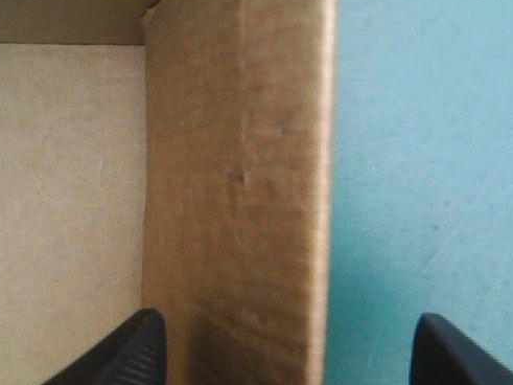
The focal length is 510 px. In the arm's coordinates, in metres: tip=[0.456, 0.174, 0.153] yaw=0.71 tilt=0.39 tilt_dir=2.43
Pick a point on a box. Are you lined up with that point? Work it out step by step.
Box: pixel (130, 176)
Spot straight below the gripper: (288, 348)
Gap right in the image ≈ -0.060 m
Gap up in the image ≈ 0.045 m
Image right, in the arm's axes = (cos(yaw), sin(yaw)) = (cos(0.71), sin(0.71)) = (0.758, 0.652)
Image up, in the arm's axes = (-sin(yaw), cos(yaw)) = (-0.652, 0.758)
Move = gap right × image right + gap up × image up = -0.060 × (0.758, 0.652) + 0.045 × (-0.652, 0.758) = (-0.075, -0.005) m
Target = tip + move = (0.456, 0.174) + (-0.075, -0.005) = (0.381, 0.169) m
Distance to move = √((-0.075)² + (-0.005)²) = 0.075 m
Lined up (within 0.02 m)? 0.075 ≥ 0.02, so no
